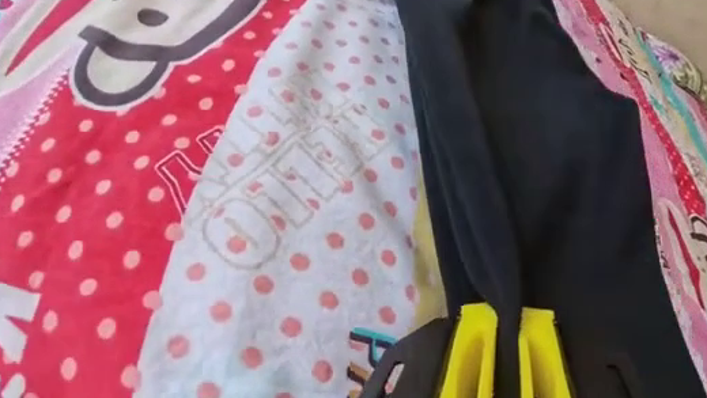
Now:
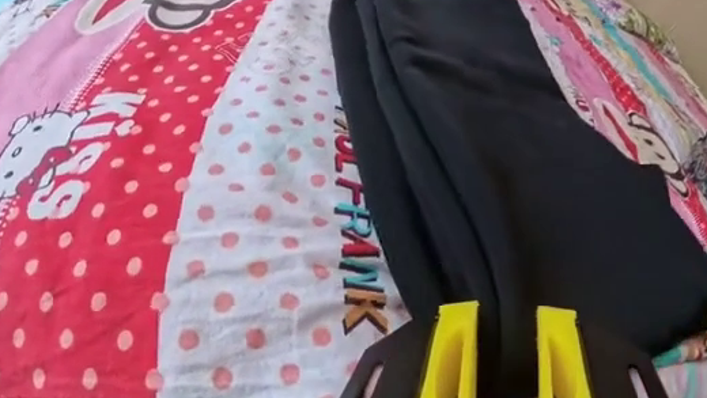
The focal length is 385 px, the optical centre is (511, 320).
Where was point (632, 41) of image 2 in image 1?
[686, 100]
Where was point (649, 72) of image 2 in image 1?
[701, 143]
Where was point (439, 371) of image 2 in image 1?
moved
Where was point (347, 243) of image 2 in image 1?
out of view
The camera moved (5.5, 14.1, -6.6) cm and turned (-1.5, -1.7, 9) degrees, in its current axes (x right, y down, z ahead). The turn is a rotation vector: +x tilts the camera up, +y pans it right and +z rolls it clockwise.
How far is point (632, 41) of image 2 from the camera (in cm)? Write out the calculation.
In image 1: (686, 100)
Lens distortion: too large to triangulate
Estimated depth ≈ 106.8 cm
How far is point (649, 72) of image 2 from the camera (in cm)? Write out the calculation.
In image 1: (701, 143)
Lens distortion: too large to triangulate
Estimated depth ≈ 92.2 cm
